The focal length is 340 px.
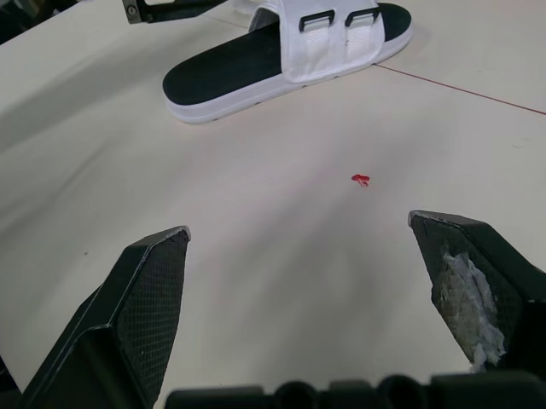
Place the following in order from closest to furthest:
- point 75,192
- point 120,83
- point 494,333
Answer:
1. point 494,333
2. point 75,192
3. point 120,83

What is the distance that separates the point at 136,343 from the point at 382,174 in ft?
0.700

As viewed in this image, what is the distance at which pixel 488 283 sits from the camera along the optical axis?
66 mm

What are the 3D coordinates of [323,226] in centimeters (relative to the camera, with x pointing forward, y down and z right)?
(22.4, 1.2, 3.3)

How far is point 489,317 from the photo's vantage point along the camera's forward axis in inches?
2.59

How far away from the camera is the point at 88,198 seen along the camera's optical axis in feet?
0.916

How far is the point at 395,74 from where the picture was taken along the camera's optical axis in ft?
1.014

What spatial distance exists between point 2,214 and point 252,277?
23.8 cm

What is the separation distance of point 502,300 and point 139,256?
0.243 ft

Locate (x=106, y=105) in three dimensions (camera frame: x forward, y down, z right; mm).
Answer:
(353, -111, -181)

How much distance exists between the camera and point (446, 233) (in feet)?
0.264

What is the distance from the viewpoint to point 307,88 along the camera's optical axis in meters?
0.314

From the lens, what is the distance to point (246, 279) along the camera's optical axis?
206 millimetres

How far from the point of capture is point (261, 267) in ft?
0.688

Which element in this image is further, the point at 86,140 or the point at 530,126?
the point at 86,140

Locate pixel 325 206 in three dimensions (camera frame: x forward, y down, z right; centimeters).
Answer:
(23.4, -0.1, 3.5)

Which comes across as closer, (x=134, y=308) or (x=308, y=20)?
(x=134, y=308)

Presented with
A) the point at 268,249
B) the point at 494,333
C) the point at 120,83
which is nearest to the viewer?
the point at 494,333

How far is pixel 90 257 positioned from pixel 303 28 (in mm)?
250

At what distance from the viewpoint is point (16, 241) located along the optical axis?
264 mm

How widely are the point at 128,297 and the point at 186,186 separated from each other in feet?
0.693

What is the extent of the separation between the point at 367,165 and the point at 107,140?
243 millimetres

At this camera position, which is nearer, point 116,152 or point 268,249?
point 268,249
